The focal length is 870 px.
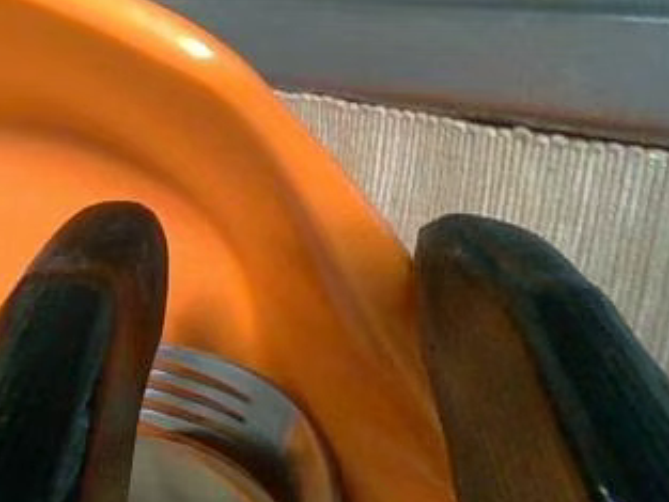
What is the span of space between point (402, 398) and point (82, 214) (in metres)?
0.053

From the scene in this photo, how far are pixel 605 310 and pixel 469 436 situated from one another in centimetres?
1.9

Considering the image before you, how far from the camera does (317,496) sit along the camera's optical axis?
5.62 inches

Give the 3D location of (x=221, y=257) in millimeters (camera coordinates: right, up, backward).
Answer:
(-19, -1, -143)

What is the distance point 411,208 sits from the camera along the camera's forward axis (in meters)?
0.163

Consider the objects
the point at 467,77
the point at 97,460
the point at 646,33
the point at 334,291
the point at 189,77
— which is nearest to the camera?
the point at 97,460

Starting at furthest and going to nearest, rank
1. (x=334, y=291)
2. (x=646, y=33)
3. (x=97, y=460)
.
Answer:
(x=646, y=33), (x=334, y=291), (x=97, y=460)

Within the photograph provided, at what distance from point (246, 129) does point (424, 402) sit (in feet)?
0.145

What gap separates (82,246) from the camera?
8.2 centimetres

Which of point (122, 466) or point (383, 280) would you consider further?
point (383, 280)

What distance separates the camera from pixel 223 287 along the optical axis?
14.5cm

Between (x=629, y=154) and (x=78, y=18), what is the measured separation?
0.089 meters

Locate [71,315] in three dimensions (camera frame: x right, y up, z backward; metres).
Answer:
(-0.022, -0.006, -0.072)

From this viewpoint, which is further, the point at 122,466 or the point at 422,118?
the point at 422,118

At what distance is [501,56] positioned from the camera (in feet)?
0.497

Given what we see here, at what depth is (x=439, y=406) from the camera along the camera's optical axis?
0.098 m

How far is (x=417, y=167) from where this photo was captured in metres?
0.164

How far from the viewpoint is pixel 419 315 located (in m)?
0.103

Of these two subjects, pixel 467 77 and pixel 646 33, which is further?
pixel 467 77

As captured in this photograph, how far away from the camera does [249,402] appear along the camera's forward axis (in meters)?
0.148

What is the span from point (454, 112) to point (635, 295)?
0.142ft

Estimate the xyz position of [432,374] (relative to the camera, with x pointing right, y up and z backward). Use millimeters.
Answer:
(10, -14, -100)

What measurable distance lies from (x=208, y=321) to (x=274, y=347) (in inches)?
0.50
